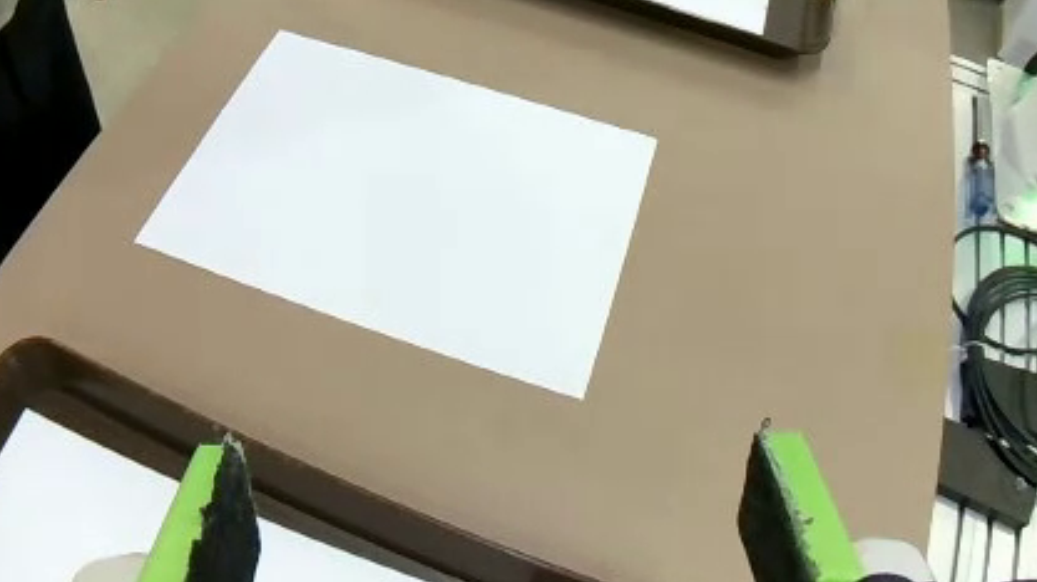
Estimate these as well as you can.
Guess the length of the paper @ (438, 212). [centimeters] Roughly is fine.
Roughly 29 cm.
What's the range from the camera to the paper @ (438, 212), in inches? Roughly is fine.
It's 23 in away.
